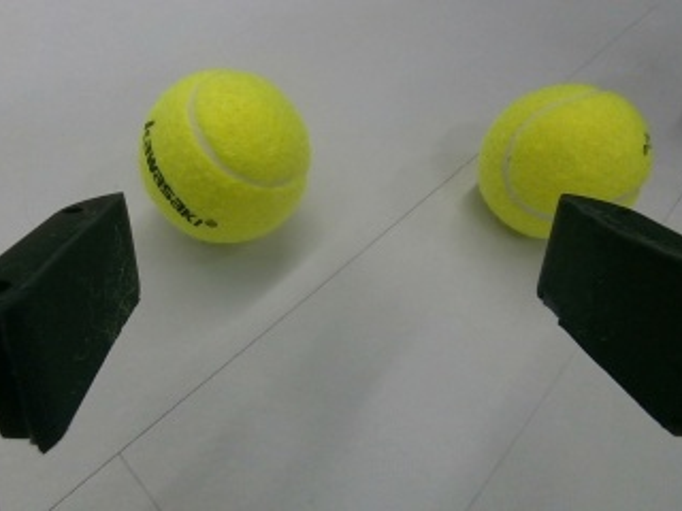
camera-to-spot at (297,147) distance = 0.167 m
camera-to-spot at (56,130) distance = 0.217 m
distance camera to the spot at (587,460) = 0.167 m
